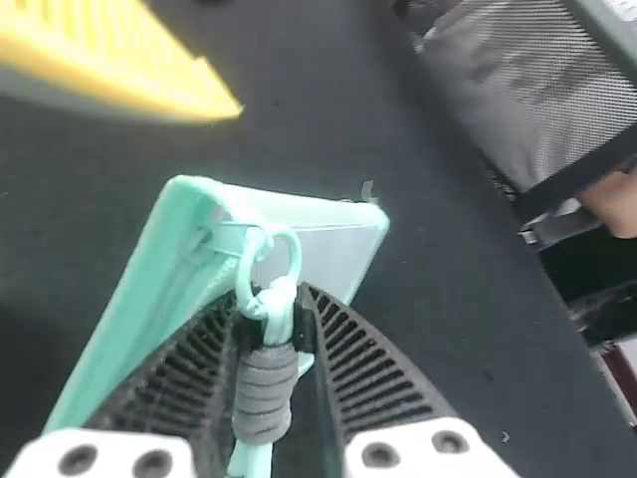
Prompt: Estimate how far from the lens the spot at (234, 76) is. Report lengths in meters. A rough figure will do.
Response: It's about 0.40 meters away.

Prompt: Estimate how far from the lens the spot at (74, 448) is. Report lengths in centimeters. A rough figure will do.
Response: Looks like 7 centimeters.

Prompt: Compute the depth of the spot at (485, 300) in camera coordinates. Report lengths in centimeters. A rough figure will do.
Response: It's roughly 41 centimeters from the lens.

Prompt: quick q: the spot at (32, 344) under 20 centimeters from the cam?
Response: no

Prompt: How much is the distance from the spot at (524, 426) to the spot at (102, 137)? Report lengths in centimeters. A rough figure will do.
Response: Best guess: 39 centimeters.

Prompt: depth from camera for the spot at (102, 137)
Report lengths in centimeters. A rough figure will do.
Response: 32 centimeters from the camera.

